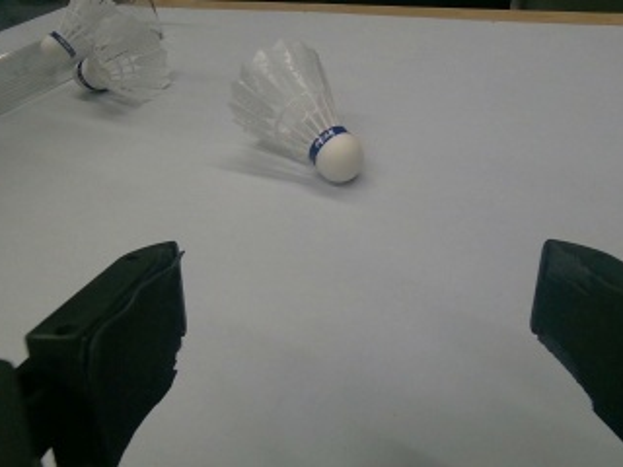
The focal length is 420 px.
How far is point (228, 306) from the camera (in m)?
0.175
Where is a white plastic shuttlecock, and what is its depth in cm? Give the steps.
Position in the image: (123, 69)
Endpoints: (114, 91), (147, 25)
Apparent size = √((147 − 114)² + (91 − 25)²) = 74 px
Physical size ≈ 5.9 cm
Distance = focal length × physical size / apparent size = 420 × 5.9 / 74 = 33.5 cm
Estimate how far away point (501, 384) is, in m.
0.139
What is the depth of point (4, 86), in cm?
39.5
